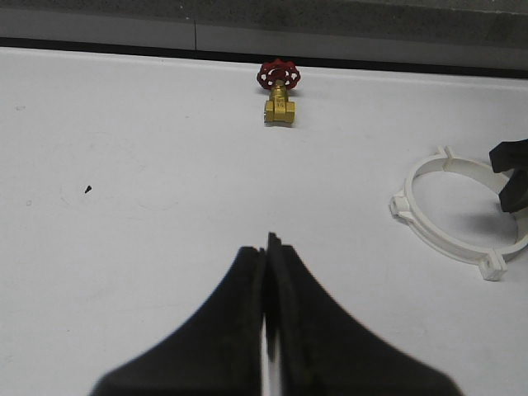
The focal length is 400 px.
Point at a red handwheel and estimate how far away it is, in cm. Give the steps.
Position in the image: (278, 73)
Edge pixels: (257, 74), (299, 74)
Size in the image = 299 − 257 = 42 px
Physical size ≈ 5.0 cm
Depth = focal length × physical size ÷ size in the image = 400 × 5.0 ÷ 42 = 47.6 cm
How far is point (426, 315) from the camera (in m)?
0.332
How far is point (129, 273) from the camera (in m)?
0.335
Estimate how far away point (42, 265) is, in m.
0.333
